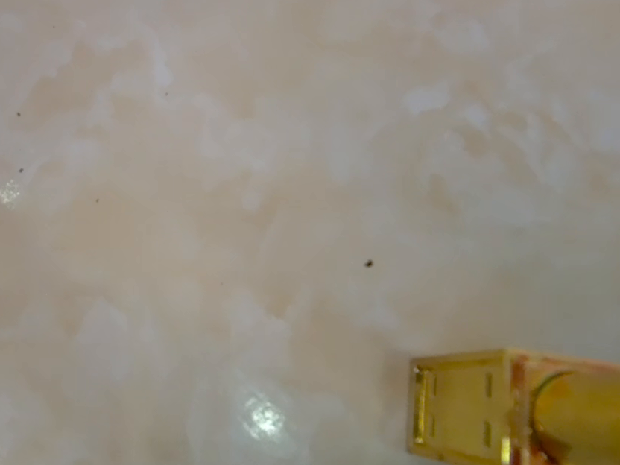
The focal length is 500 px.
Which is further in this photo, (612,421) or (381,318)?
(381,318)

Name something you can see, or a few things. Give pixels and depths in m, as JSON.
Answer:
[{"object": "square red lipstick", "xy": [566, 418], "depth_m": 0.098}]

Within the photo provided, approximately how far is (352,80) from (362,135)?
0.016m

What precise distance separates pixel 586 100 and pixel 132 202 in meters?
0.130

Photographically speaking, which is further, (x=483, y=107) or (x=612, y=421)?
(x=483, y=107)

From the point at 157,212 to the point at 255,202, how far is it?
0.089 ft

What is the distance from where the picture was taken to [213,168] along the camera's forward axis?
14.3 centimetres

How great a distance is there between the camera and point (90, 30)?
145 mm

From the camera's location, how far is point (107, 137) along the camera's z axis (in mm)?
137

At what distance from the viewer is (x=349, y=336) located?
140 mm

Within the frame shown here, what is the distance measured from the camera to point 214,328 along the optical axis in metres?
0.131

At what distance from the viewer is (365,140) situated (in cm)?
15.7

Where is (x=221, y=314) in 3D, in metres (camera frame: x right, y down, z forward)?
(-0.023, 0.020, 0.132)

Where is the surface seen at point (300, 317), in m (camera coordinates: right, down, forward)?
(-0.003, 0.021, 0.138)

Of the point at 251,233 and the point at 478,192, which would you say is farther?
the point at 478,192

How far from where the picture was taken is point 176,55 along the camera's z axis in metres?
0.150

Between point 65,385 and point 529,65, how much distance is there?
0.155 m

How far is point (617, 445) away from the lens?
9.0 centimetres
